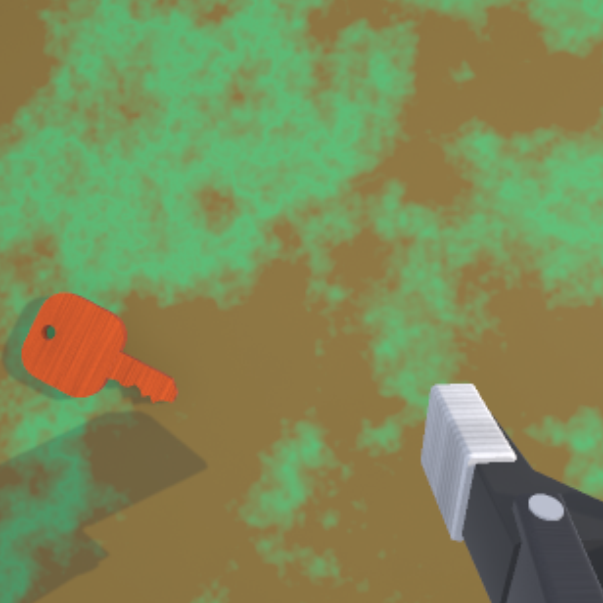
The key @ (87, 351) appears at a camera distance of 16 centimetres.
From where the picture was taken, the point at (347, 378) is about 16 centimetres away.
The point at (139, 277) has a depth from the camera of 16 centimetres.
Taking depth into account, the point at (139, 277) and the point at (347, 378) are 6 centimetres apart.
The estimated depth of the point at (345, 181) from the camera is 16 centimetres.
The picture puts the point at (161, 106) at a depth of 16 centimetres.
